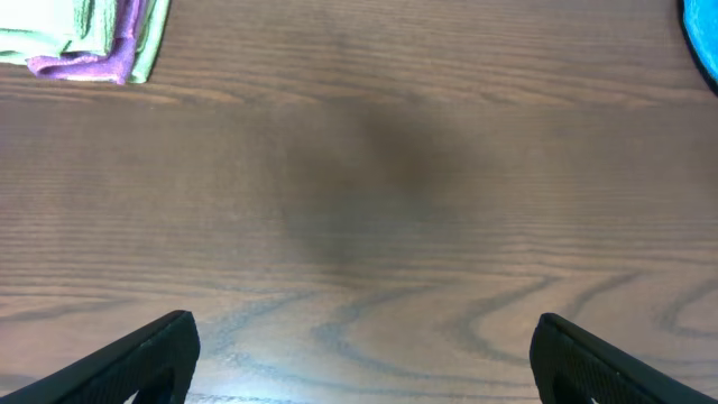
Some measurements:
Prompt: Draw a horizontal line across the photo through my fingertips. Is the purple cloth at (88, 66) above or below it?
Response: above

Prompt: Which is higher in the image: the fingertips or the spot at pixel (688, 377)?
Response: the fingertips

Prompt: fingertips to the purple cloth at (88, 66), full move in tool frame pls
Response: left by 23.9 cm, then up by 4.0 cm, then forward by 26.3 cm

